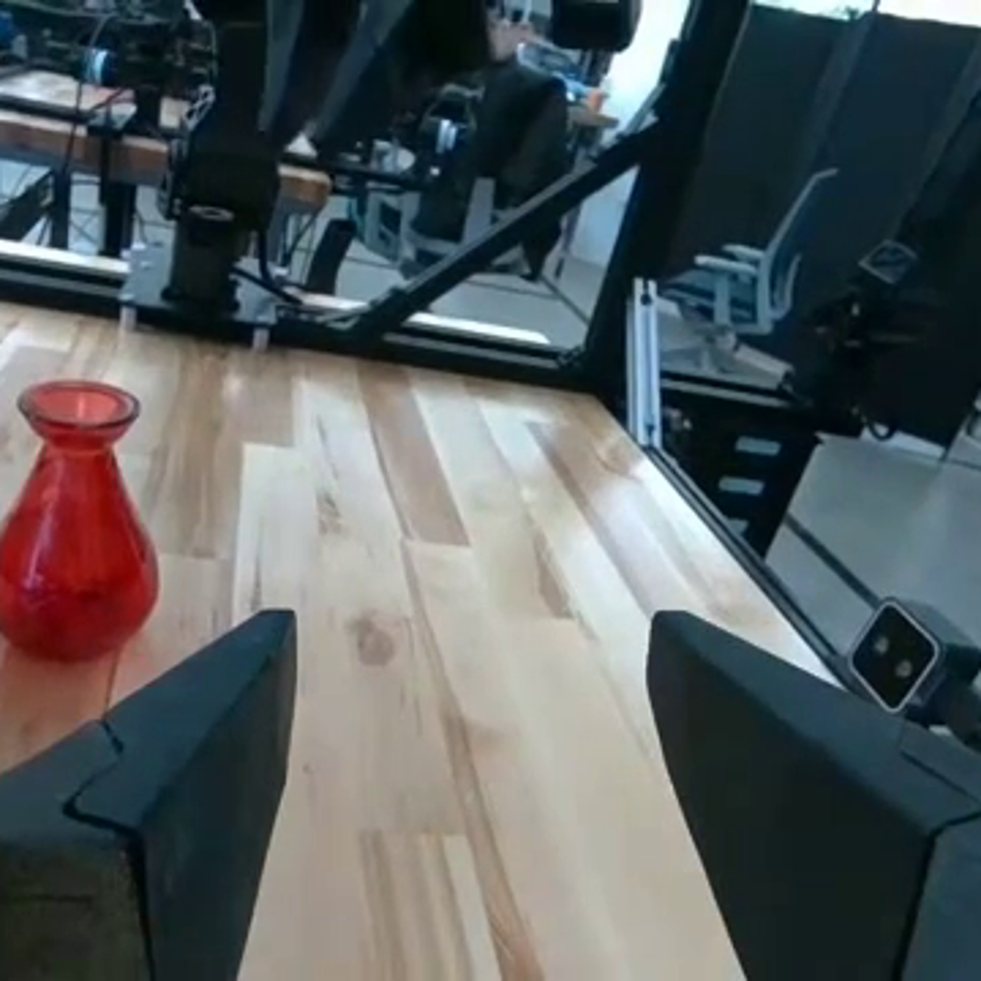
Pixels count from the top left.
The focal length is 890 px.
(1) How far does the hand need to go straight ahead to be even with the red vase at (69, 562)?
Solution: approx. 0.210 m
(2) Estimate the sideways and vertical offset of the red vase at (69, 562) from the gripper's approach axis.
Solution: 0.139 m to the left, then 0.082 m down
